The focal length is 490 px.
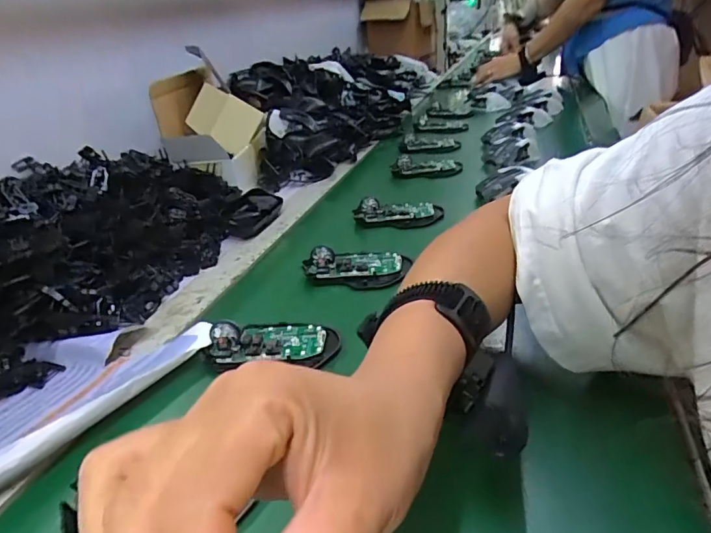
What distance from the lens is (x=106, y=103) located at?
0.835 metres

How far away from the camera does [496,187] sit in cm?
67.8

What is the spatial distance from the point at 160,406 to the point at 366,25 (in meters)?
2.035

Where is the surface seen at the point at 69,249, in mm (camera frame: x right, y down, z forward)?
(-299, -17, 513)

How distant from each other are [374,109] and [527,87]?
0.448 meters

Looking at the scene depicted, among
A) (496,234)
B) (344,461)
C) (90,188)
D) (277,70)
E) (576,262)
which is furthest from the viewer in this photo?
(277,70)

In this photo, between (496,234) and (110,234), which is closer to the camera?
(496,234)

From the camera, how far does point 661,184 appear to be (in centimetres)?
25.3

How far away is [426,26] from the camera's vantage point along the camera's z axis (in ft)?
6.688

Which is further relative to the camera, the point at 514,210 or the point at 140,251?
the point at 140,251

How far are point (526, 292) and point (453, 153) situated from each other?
0.644 m

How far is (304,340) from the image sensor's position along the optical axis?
41.7 centimetres

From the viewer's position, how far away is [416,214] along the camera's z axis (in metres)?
0.645

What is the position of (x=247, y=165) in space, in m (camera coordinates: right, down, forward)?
(-0.175, -0.163, 0.795)

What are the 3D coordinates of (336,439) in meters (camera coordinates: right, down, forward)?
(-0.006, 0.052, 0.148)

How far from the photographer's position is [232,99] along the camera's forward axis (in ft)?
2.684

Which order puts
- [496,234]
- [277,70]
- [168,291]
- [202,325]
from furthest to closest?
[277,70]
[168,291]
[202,325]
[496,234]

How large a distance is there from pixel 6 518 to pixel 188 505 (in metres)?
0.278

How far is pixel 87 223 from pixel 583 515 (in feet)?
1.809

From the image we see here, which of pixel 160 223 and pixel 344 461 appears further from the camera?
pixel 160 223

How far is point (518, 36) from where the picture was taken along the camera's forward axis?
1666mm

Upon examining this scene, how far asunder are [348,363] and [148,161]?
1.540 feet

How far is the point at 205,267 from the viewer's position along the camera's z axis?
0.582 meters
